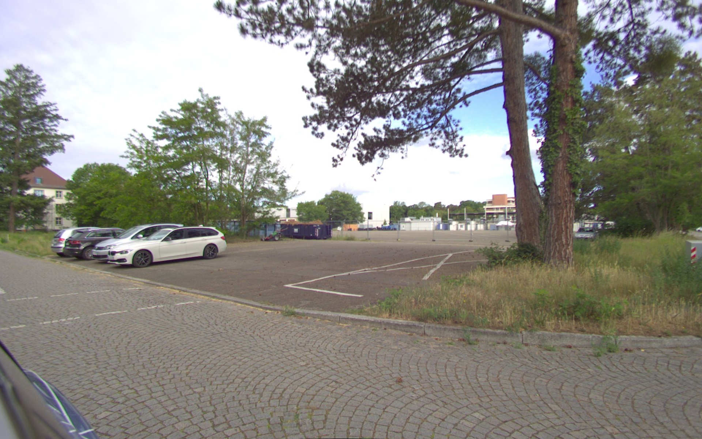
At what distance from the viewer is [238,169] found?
28819mm

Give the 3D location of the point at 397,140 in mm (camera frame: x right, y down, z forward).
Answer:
(1864, -2719, 13108)

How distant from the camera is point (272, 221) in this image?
29.0m

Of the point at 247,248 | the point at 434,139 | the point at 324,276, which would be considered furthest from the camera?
the point at 247,248

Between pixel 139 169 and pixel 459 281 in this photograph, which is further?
pixel 139 169

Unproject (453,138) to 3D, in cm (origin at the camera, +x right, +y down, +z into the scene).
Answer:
(475, -341, 1602)

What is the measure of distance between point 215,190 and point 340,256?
13257mm

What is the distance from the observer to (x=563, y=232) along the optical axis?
9.21 meters

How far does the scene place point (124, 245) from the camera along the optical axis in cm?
1423

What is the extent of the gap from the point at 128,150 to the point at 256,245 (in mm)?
10071

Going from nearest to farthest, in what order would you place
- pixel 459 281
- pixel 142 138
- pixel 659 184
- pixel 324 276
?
pixel 459 281
pixel 324 276
pixel 142 138
pixel 659 184

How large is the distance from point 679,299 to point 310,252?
1466cm

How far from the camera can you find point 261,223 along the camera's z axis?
94.2ft

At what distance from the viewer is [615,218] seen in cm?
3668

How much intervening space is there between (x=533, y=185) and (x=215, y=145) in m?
22.4

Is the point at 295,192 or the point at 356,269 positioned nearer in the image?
the point at 356,269

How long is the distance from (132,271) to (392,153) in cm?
1026

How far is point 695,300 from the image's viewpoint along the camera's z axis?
6.28 metres

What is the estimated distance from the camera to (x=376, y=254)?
650 inches

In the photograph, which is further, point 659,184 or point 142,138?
point 659,184

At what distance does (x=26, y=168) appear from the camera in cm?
6205

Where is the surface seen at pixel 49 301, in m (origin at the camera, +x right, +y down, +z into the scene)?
(-6.17, 1.69, 7.59)

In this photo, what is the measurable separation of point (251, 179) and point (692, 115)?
144ft
